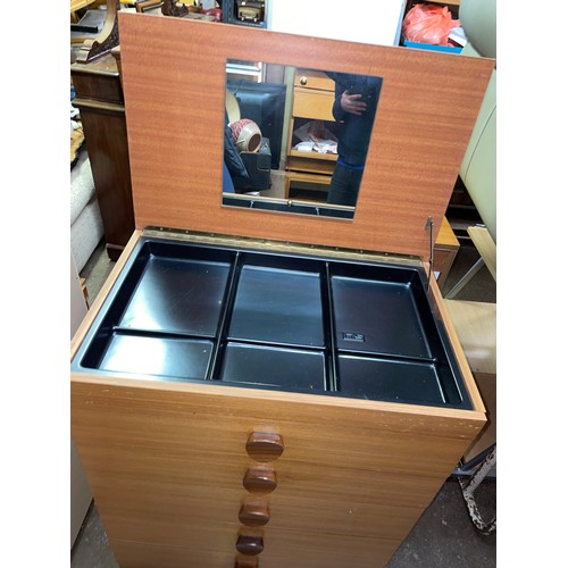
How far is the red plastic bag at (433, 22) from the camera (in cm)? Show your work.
Edges: (402, 24), (458, 24)
True span ≈ 28.3 cm
Span in the image = 458 - 402 = 56 px
Focal length ≈ 420 px
Depth = focal length · true span / span in the image = 420 · 28.3 / 56 = 212.2 cm
